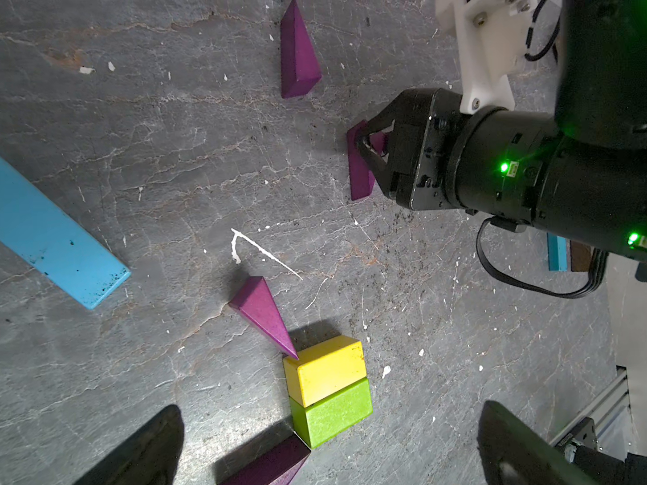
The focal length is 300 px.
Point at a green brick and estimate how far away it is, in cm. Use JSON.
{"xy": [336, 412], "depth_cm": 23.1}
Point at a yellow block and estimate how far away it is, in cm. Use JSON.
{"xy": [330, 365], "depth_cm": 23.0}
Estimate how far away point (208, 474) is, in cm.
20.8
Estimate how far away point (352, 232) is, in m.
0.283
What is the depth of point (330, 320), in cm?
26.6
